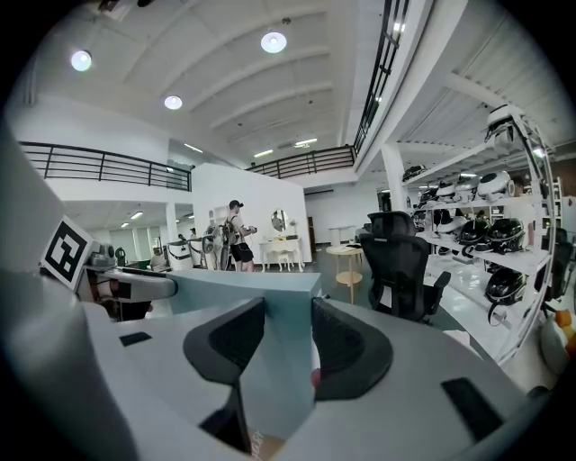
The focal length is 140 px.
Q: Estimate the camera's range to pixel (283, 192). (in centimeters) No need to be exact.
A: 337
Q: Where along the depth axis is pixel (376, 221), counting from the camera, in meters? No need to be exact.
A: 0.74
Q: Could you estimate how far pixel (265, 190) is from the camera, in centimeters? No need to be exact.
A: 345
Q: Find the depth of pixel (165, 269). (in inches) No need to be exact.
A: 108
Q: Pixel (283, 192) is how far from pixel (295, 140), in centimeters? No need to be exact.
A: 557
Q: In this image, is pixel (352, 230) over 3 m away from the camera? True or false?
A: true
